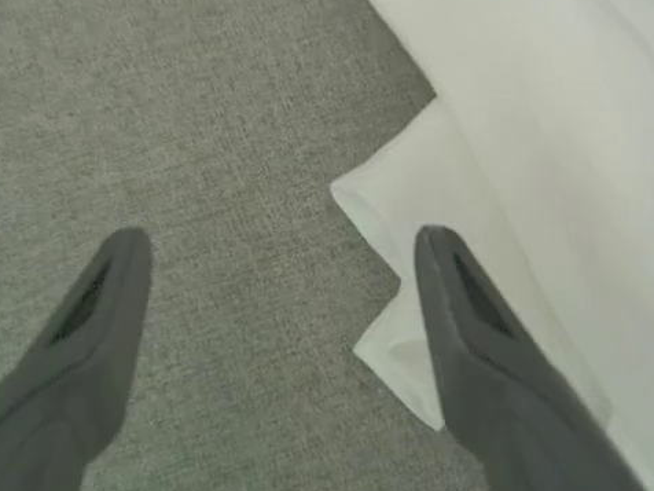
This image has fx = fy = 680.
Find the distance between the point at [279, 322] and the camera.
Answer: Roughly 16.3 cm from the viewpoint.
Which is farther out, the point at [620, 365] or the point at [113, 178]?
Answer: The point at [113, 178] lies farther out.
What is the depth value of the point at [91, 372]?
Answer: Close to 7.7 cm.
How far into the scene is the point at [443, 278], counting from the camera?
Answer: I'd say 9.4 cm.
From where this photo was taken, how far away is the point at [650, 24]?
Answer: Somewhere near 16.3 cm.
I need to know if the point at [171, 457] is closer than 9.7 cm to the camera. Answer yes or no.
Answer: No
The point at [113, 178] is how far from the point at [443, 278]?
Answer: Just about 10.3 cm.
